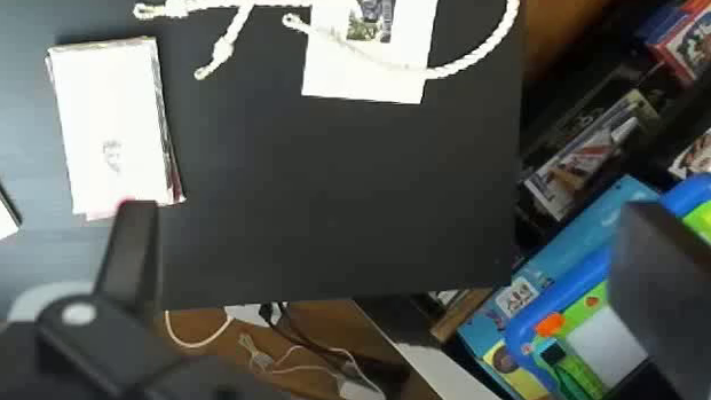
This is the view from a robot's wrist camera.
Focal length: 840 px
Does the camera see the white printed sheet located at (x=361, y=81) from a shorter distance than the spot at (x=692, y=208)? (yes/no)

yes

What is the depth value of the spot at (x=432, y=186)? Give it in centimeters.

The camera is 97.0 cm from the spot at (x=432, y=186).

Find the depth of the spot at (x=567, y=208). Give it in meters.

Roughly 1.327 m from the viewpoint.

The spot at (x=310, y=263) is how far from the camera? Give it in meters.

The depth is 0.972 m.

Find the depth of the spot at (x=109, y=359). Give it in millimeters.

Somewhere near 103 mm.

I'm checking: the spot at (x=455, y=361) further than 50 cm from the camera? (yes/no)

yes

